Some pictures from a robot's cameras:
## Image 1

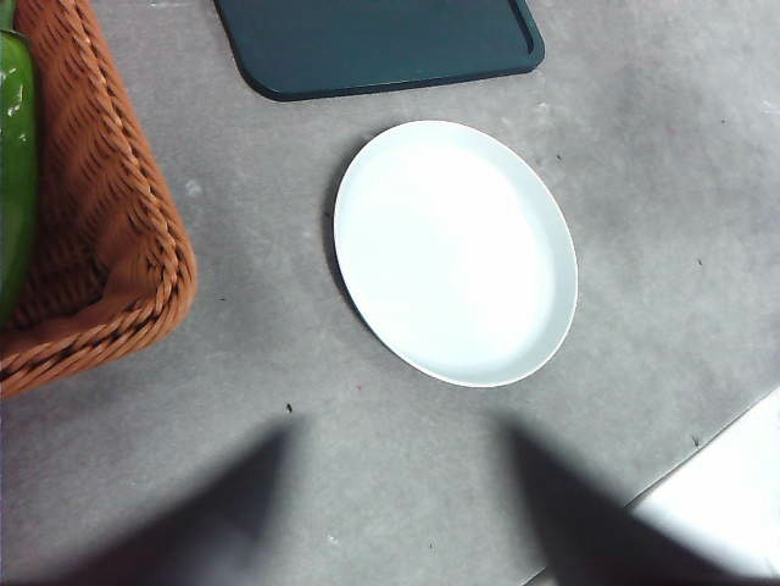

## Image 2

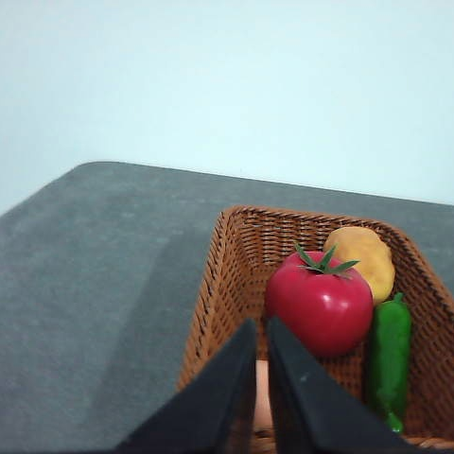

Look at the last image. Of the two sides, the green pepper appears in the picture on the right.
